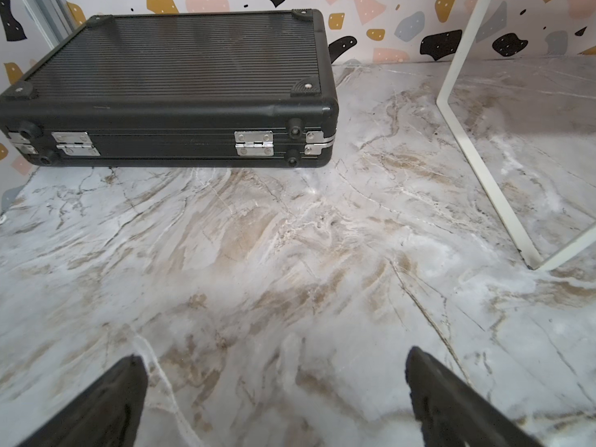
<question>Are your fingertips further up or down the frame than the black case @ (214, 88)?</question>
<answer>down</answer>
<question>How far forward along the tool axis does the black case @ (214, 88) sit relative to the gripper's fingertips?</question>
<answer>18.8 centimetres</answer>
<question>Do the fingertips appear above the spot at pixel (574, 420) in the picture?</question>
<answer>yes</answer>
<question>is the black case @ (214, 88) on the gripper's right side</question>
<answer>no</answer>
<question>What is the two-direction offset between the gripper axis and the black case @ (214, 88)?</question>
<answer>left by 5.2 centimetres, then up by 7.1 centimetres</answer>
